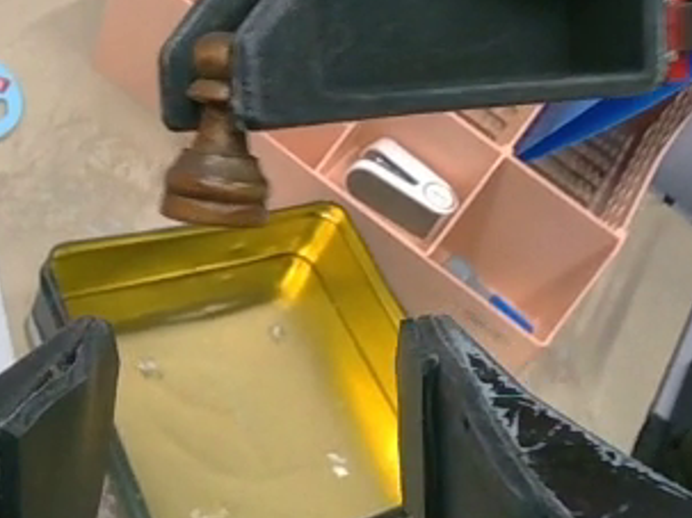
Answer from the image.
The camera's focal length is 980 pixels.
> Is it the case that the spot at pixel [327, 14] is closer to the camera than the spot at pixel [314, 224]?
yes
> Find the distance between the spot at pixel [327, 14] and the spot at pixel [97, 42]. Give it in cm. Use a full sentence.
In the real scene, the spot at pixel [327, 14] and the spot at pixel [97, 42] are separated by 52.1 cm, point to point.
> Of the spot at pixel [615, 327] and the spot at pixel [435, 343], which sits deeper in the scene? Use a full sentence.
Measured from the camera, the farther of the spot at pixel [615, 327] and the spot at pixel [435, 343] is the spot at pixel [615, 327].
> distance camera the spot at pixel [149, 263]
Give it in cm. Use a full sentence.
Looking through the camera, the spot at pixel [149, 263] is about 49.6 cm away.
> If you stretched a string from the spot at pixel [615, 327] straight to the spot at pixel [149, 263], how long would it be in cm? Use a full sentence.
The direct distance between the spot at pixel [615, 327] and the spot at pixel [149, 263] works out to 32.0 cm.
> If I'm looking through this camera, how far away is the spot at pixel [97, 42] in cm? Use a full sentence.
The estimated depth of the spot at pixel [97, 42] from the camera is 62.3 cm.
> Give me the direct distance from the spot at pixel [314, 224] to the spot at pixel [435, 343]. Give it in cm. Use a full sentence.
In the real scene, the spot at pixel [314, 224] and the spot at pixel [435, 343] are separated by 42.0 cm, point to point.
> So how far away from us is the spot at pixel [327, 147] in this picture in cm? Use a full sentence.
Looking through the camera, the spot at pixel [327, 147] is about 59.3 cm away.
